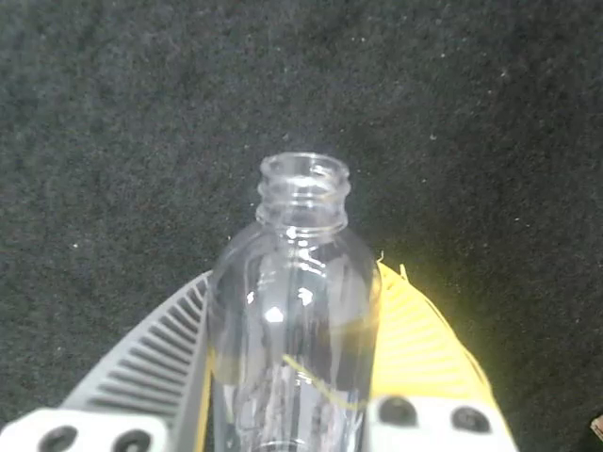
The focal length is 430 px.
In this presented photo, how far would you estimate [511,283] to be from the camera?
0.145 m

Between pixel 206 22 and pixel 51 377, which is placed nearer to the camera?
pixel 206 22

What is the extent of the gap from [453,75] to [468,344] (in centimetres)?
9.2

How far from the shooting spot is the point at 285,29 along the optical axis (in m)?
0.115

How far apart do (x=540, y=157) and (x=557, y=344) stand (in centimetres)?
7.2

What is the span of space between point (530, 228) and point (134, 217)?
0.125 m

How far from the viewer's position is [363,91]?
122mm

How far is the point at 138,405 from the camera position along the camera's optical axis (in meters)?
0.080

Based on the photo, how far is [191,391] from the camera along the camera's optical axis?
0.087 m

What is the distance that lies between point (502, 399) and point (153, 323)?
13.5 cm

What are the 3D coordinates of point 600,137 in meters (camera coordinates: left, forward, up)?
(-0.095, 0.131, 0.025)

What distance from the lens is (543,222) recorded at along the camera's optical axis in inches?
5.45

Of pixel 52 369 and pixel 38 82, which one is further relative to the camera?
pixel 52 369

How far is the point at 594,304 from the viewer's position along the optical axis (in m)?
0.151

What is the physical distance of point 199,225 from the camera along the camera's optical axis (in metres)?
0.133

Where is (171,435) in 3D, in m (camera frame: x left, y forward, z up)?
(0.020, 0.073, -0.037)

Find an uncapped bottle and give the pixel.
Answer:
(293, 321)
